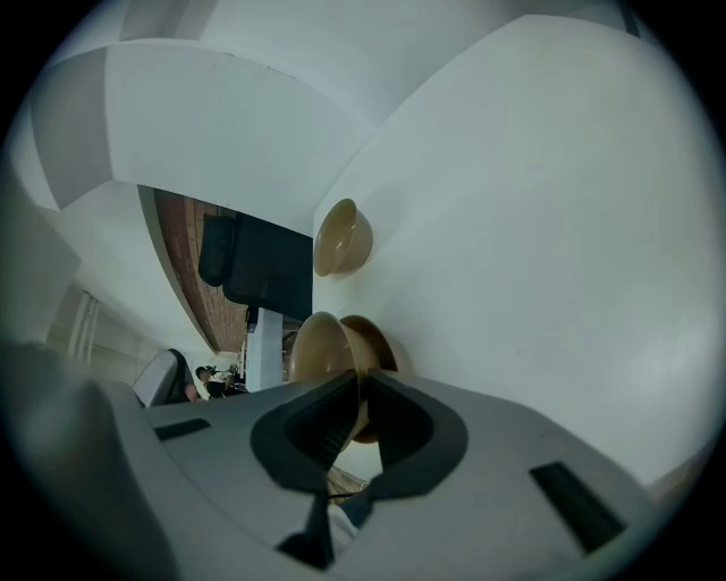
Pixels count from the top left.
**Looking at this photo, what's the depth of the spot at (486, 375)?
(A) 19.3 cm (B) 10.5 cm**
(B)

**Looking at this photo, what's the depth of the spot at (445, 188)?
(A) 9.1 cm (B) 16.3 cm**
(B)

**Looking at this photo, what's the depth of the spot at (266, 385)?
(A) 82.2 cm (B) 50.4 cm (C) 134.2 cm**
(A)

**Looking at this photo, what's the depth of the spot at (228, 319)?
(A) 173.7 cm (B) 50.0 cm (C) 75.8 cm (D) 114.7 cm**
(A)

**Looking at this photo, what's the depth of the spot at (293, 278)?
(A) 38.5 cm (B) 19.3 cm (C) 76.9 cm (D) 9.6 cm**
(C)

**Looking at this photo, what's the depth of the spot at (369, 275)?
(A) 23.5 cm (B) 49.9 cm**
(A)

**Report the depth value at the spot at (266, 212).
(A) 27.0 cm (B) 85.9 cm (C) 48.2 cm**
(C)

